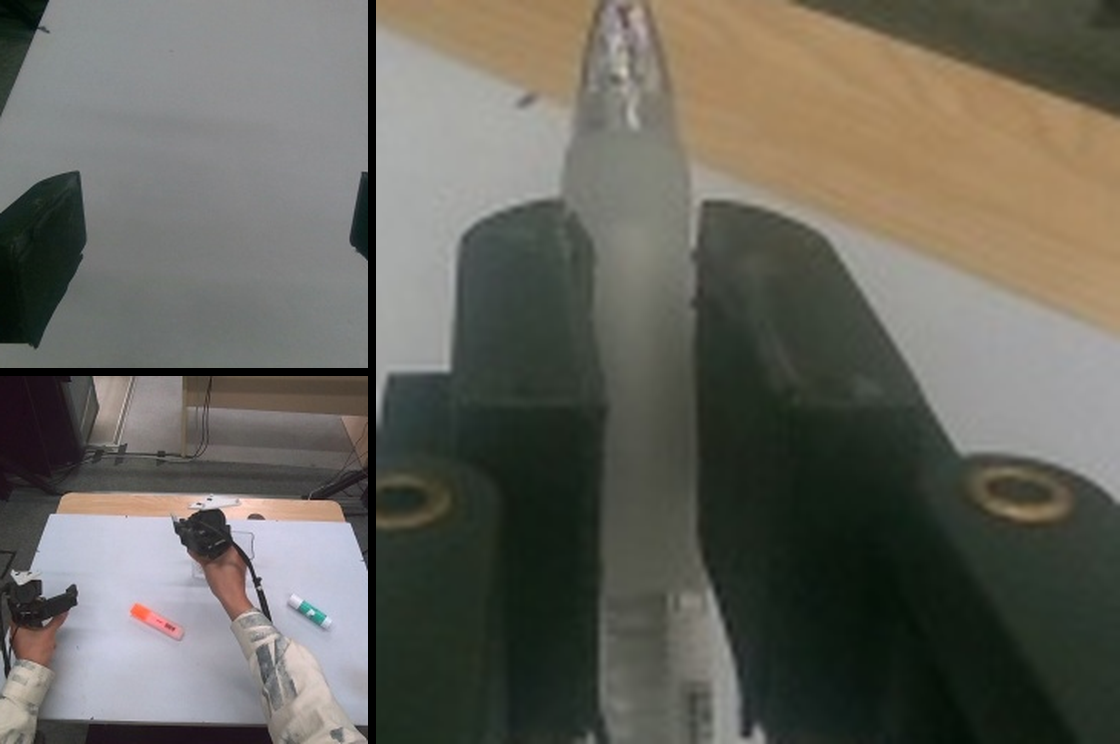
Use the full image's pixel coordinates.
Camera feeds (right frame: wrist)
Seen from the camera, which is farther off, the surface at [464, 609] or the surface at [641, 495]? Answer: The surface at [641, 495].
Figure out whether the surface at [1082, 558] or the translucent white pen at [641, 380] is nearer the camera. Answer: The surface at [1082, 558].
Does the surface at [814, 483] fall at a range of less than 200 mm from the camera? Answer: Yes.
Not the pixel distance, the real one: how far is the surface at [464, 609] from the translucent white pen at [641, 380], in millimetres? Answer: 35 mm.
Could you estimate how far the surface at [796, 717] is from the camera, in millimetres? Answer: 84 mm.
What's the camera depth reading for the surface at [790, 312], in millimetres? Answer: 90 mm.
